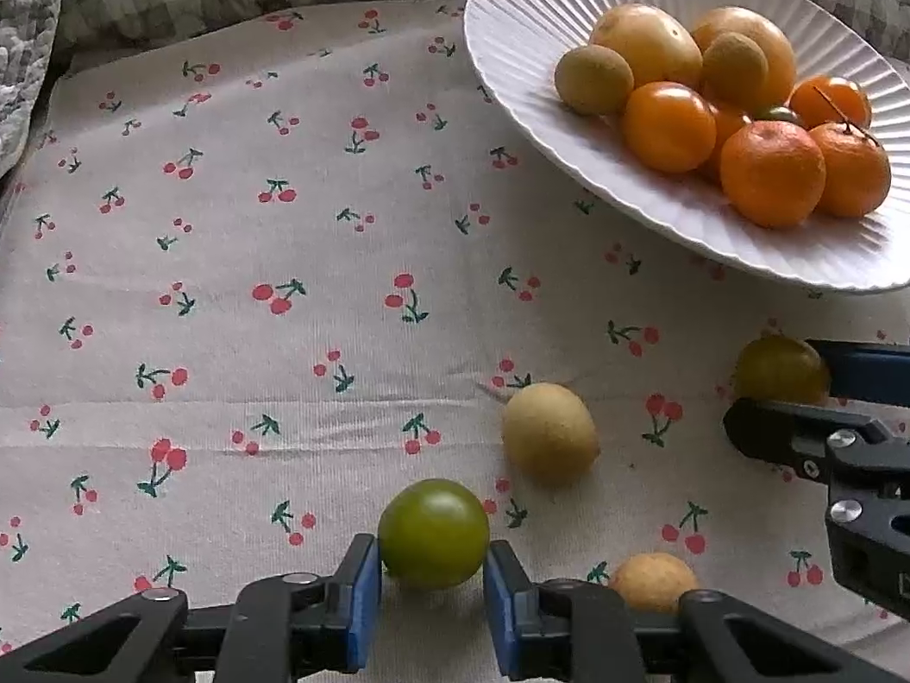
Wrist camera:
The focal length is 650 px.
- If this image were displayed mirrored, would the part of the cherry-print cloth at pixel (x=279, y=264) show up on the right or left half?
- Right
- Where should a highlight box go to cover the cherry-print cloth at pixel (x=279, y=264), left or right?
- Left
- If you scatter-plot the objects' pixel coordinates on matplotlib's default y-up axes without inverting them, which of the green fruit at pixel (x=432, y=529) or the dull yellow fruit at pixel (x=547, y=424) is plotted higher?
- The green fruit
